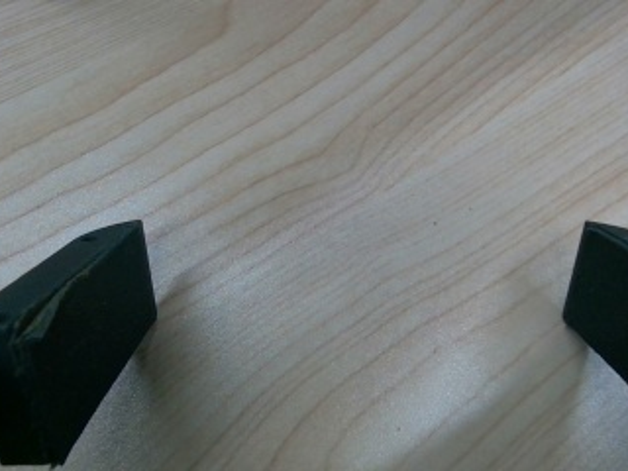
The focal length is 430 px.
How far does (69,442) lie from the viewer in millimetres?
66

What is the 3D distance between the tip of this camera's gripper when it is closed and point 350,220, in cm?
2.2

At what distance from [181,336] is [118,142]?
0.071 m

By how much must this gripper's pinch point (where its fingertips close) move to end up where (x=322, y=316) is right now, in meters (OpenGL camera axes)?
(-0.010, -0.015, -0.007)

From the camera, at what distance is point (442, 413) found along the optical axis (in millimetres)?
110

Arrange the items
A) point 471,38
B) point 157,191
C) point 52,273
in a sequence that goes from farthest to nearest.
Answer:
point 471,38 > point 157,191 > point 52,273

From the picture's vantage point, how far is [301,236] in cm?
13.0

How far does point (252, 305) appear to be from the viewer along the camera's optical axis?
0.400 ft

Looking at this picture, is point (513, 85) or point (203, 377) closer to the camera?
point (203, 377)

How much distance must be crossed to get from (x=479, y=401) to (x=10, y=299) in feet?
0.347

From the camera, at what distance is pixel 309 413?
0.362 ft

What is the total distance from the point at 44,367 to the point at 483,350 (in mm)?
102

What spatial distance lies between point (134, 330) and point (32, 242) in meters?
0.068

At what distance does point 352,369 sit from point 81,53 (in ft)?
0.489

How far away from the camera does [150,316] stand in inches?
3.92

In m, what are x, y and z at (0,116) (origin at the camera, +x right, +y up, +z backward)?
(-0.108, 0.041, -0.148)

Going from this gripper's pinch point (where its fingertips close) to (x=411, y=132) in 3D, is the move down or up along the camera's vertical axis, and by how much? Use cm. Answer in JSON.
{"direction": "up", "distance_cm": 4.3}

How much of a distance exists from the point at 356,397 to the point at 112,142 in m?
0.112

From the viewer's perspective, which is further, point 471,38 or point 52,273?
point 471,38

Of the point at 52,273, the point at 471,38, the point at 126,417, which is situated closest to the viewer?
the point at 52,273

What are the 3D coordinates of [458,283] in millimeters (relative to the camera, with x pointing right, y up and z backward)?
(42, -14, -124)

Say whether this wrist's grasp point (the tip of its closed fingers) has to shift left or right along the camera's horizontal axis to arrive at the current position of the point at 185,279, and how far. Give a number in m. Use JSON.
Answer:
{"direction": "left", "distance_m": 0.050}

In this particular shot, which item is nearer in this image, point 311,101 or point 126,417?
point 126,417

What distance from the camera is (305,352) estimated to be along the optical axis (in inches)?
4.59

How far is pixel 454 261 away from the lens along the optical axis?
0.126 m

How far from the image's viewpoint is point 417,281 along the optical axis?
0.124 metres

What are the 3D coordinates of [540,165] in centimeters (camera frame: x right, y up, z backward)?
(7.5, 2.3, -13.9)
